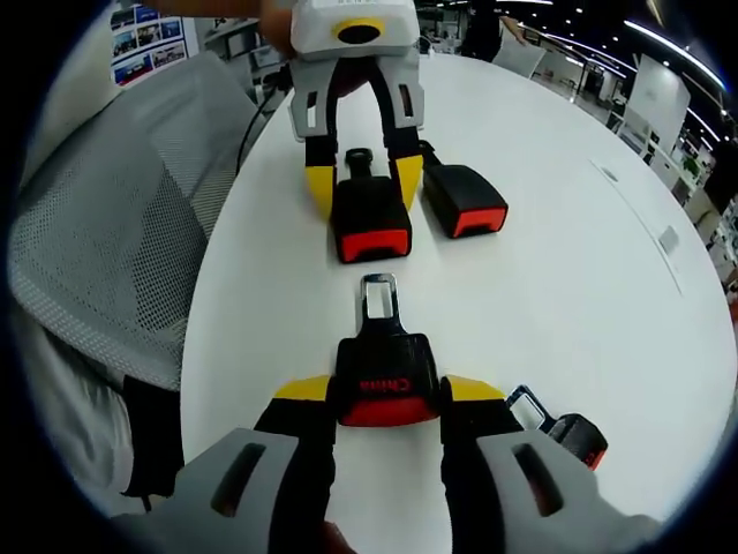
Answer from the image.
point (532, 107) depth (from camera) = 40.0 centimetres
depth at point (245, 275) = 17.1 centimetres
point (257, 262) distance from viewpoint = 17.8 centimetres
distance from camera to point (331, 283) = 16.7 centimetres
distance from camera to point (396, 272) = 17.1 centimetres
